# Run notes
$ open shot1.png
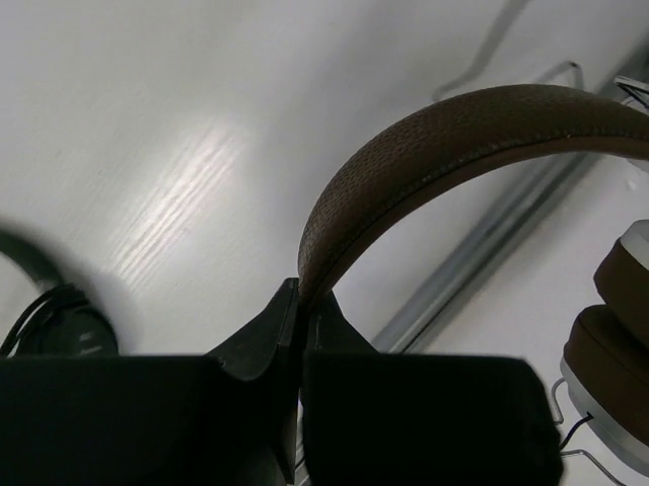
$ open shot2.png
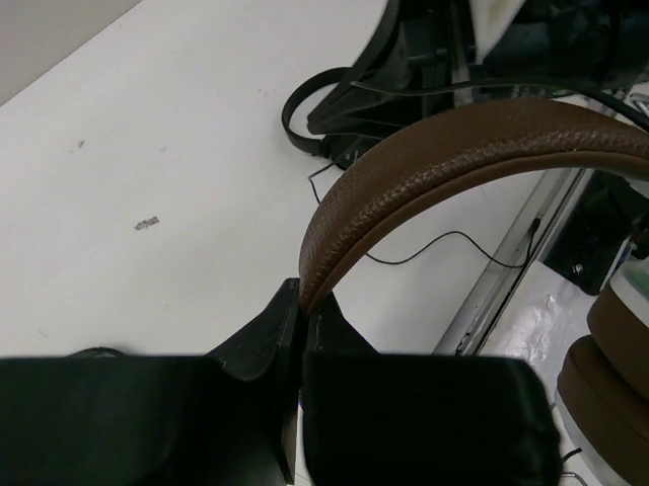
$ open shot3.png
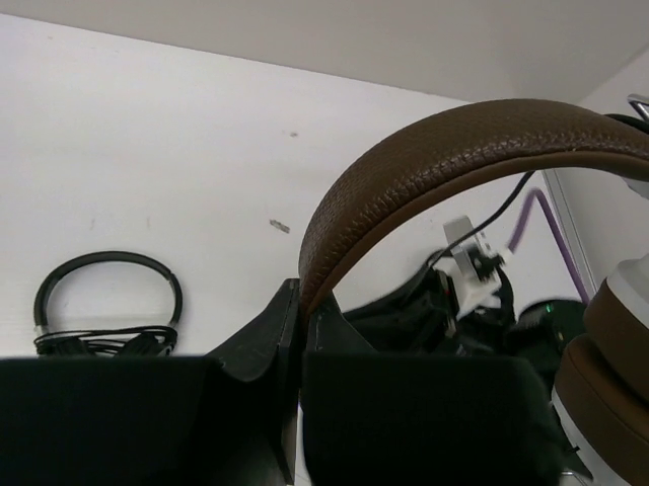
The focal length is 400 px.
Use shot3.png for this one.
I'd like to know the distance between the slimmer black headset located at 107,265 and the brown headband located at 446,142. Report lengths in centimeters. The direct distance between the slimmer black headset located at 107,265 and the brown headband located at 446,142 works out to 48 cm.
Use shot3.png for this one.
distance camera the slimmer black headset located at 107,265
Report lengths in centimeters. From where the picture was taken, the slimmer black headset located at 107,265 is about 48 cm away.
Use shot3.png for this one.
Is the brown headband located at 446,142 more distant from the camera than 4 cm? Yes
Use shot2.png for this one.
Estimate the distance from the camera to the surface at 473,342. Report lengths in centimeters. The depth of the surface at 473,342 is 47 cm.
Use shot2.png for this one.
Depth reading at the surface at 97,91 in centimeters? Relative to the camera, the surface at 97,91 sits at a depth of 59 cm.
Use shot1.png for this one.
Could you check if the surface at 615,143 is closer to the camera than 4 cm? No
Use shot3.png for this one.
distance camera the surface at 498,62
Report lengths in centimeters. The surface at 498,62 appears at a camera distance of 72 cm.
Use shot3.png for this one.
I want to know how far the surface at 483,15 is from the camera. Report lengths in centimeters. The surface at 483,15 lies at roughly 63 cm from the camera.
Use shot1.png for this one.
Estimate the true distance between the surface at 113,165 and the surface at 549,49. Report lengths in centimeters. The estimated distance from the surface at 549,49 to the surface at 113,165 is 34 cm.
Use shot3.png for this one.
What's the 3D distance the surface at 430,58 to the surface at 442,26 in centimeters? The surface at 442,26 lies at a distance from the surface at 430,58 of about 7 cm.
